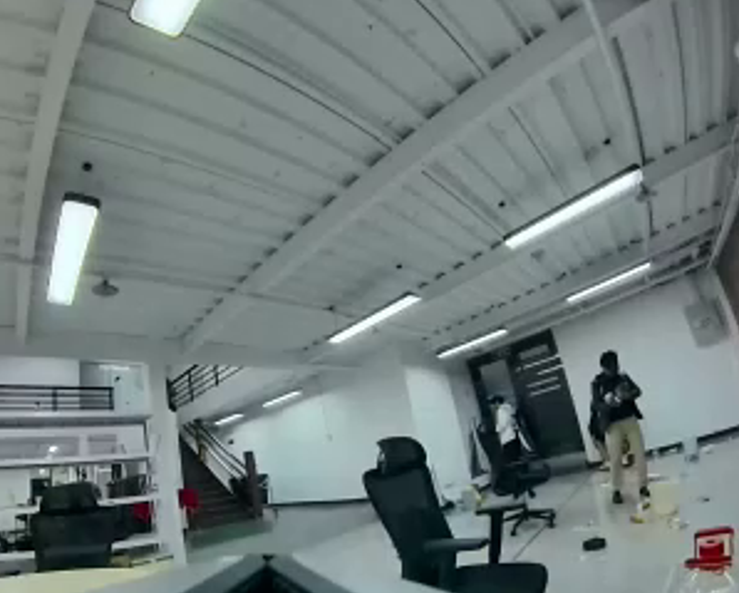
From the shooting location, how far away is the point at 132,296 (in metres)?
3.063

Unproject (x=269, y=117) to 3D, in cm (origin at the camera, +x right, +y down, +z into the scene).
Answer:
(-51.5, -101.1, 199.8)

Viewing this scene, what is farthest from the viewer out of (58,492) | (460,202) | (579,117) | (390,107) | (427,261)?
(427,261)

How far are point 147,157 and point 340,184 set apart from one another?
1297 mm

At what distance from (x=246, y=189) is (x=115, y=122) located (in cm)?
95.5

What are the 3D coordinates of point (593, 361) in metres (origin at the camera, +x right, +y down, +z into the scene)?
(3.488, 0.862, 5.570)

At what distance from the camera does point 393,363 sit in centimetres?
546.6

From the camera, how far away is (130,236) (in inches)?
94.54

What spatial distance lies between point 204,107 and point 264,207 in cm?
92.9

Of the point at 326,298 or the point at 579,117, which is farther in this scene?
the point at 326,298

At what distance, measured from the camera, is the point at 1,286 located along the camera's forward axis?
2.196 meters

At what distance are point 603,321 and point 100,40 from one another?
6592 mm

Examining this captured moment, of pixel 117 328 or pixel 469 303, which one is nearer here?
pixel 117 328

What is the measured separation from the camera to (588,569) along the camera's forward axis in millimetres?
2015

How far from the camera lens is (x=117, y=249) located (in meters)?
2.456

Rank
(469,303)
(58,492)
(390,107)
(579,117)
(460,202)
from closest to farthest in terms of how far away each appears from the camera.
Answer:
(58,492)
(390,107)
(579,117)
(460,202)
(469,303)

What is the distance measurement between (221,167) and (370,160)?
965 millimetres

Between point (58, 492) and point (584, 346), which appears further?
point (584, 346)

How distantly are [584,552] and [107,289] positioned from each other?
403.2 cm

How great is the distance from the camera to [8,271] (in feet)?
6.899

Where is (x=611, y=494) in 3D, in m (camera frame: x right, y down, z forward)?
(2.896, 2.088, 3.735)

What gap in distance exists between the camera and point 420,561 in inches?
50.92

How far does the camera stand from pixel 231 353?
15.278ft
